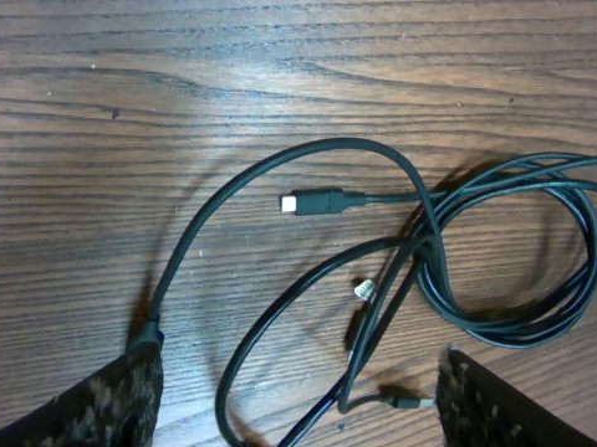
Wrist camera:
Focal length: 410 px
How much farther off is the small black plug at (311,203) than point (71,422)? 12.9cm
Where along the depth axis is point (572,320), counting from the camera? 23.0cm
Distance of point (304,425) relative to the small black plug at (311,203)? 12.7cm
At what distance from the camera does point (500,273) appear? 24.2cm
Pick the farther one: point (164,47) or point (360,276). point (360,276)
